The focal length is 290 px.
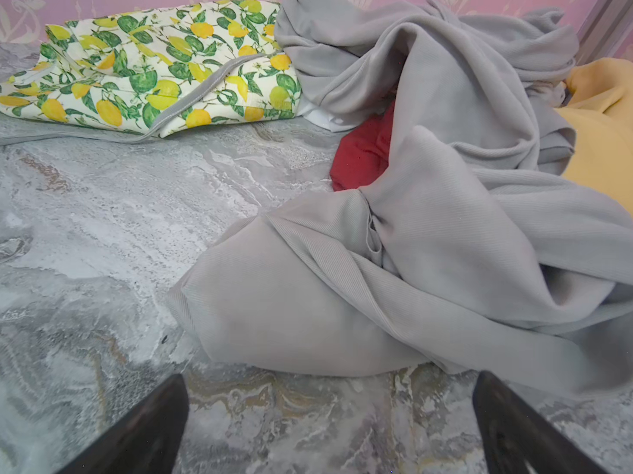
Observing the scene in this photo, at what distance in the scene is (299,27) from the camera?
308mm

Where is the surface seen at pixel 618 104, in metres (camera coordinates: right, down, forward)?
(0.234, -0.096, 0.210)

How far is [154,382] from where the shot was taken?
0.556 feet

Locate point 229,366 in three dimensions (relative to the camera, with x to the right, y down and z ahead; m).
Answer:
(-0.050, 0.070, 0.175)

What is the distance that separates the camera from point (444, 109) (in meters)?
0.175

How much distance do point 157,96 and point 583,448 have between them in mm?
379

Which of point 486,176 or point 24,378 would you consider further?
point 24,378

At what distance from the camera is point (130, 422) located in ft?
0.246

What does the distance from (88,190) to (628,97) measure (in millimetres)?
442

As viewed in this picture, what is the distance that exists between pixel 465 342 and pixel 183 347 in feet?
0.525

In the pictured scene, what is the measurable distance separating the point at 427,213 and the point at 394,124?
0.074 meters

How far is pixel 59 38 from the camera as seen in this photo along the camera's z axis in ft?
0.892

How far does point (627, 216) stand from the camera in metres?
0.131

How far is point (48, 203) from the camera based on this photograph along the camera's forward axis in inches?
9.51

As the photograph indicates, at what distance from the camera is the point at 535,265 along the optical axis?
0.128 meters

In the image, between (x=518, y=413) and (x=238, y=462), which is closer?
(x=518, y=413)

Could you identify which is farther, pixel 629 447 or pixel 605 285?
pixel 629 447

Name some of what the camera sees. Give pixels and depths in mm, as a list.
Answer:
- lemon-print cloth (145, 73): 254 mm
- mustard yellow cloth (629, 173): 159 mm
- grey cloth (427, 262): 152 mm
